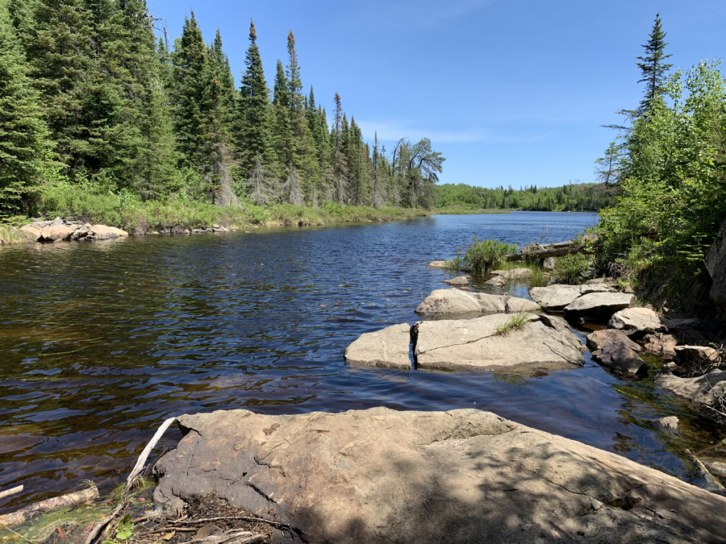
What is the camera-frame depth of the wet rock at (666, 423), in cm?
491.4
